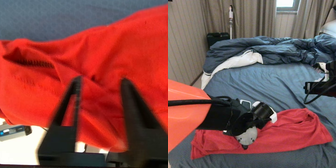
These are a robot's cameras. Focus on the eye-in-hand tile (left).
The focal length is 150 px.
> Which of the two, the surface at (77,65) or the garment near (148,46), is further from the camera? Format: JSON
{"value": "surface at (77,65)"}
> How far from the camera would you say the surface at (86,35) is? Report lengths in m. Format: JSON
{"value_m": 0.16}
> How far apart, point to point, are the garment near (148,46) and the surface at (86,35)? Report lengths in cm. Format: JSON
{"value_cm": 6}
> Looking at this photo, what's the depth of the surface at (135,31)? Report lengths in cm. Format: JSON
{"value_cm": 14}
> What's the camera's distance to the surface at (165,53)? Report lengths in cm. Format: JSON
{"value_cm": 14}
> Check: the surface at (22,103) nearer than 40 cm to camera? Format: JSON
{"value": true}
